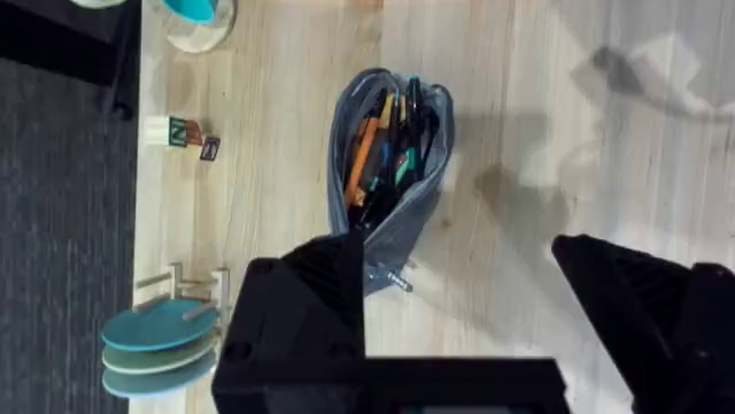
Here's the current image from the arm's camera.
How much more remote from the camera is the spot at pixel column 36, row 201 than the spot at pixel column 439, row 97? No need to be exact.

approximately 1306 mm

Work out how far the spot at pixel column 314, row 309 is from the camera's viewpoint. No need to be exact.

approximately 118 mm

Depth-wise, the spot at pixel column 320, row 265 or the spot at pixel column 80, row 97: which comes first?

the spot at pixel column 320, row 265

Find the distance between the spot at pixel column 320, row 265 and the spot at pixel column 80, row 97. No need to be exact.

approximately 1870 mm

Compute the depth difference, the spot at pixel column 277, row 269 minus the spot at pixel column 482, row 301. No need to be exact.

approximately -312 mm

